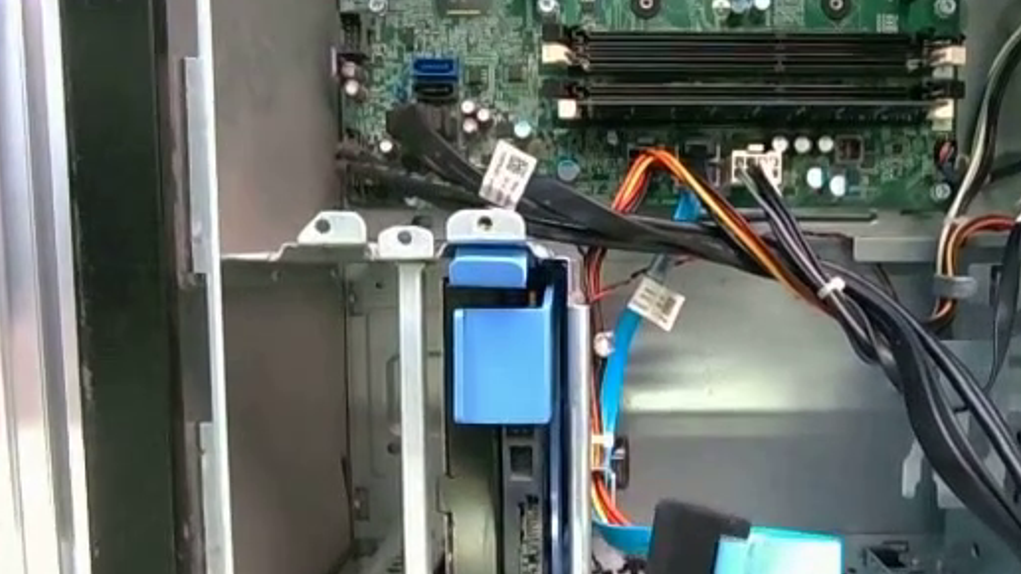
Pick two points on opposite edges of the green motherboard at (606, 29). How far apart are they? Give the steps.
Physical size ≈ 24.0 cm
Endpoints: (345, 29), (960, 29)
Size in the image = 960 − 345 = 615 px
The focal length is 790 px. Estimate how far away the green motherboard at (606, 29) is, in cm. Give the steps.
Distance from the camera = focal length × physical size ÷ size in the image = 790 × 24.0 ÷ 615 = 30.8 cm
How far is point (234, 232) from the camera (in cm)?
21.0
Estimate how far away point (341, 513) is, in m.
0.312
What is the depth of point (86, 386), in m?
0.159
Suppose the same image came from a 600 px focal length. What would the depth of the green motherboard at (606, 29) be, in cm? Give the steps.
Distance from the camera = focal length × physical size ÷ size in the image = 600 × 24.0 ÷ 615 = 23.4 cm
